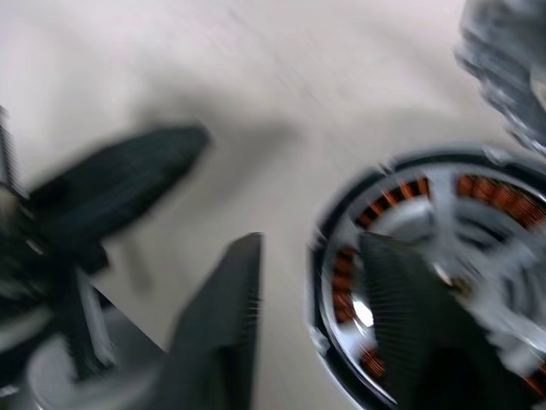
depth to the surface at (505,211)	0.108 m
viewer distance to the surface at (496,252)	0.109 m
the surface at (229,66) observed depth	0.183 m
